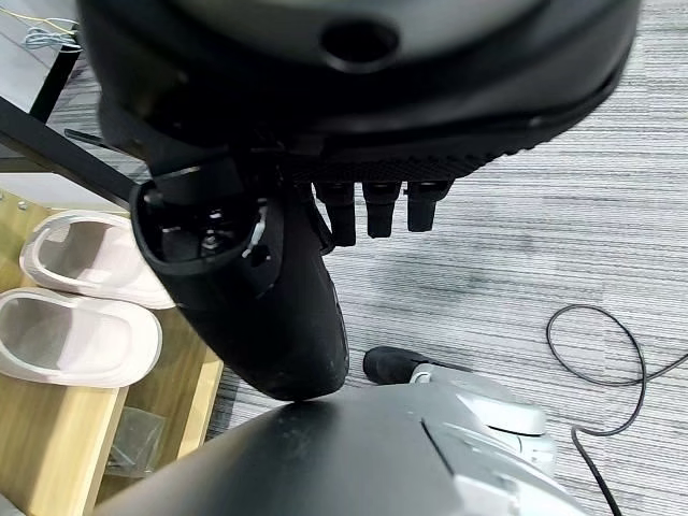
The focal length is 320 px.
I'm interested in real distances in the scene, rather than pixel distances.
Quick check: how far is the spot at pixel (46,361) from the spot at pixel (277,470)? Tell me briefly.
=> Approximately 42 cm.
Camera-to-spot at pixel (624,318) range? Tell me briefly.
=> 49 cm from the camera.
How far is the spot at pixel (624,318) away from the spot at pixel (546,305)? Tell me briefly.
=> The distance is about 10 cm.
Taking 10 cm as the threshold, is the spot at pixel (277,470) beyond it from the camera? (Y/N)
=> N
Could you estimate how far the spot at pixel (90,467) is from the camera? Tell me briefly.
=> I'd estimate 34 cm.
